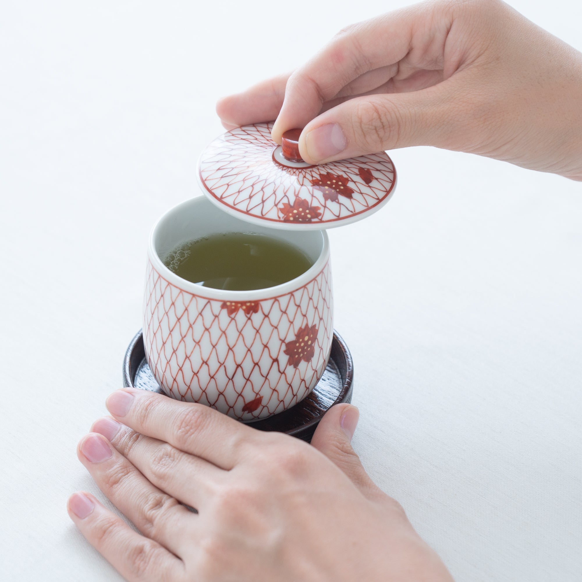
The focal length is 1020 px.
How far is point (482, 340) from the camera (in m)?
0.526
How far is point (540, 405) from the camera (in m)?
0.492
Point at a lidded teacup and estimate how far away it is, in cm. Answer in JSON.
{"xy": [262, 321], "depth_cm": 41.2}
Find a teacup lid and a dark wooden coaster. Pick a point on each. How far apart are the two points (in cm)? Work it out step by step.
Teacup lid: at (290, 182), depth ≈ 41.3 cm
Dark wooden coaster: at (277, 422), depth ≈ 45.8 cm
Difference in the image plane ≈ 10.4 cm
Depth difference = 45.8 − 41.3 = 4.5 cm
Straight-line distance = √(difference in the image plane² + depth difference²) = √(10.4² + 4.5²) = 11.3 cm
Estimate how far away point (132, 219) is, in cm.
61.5
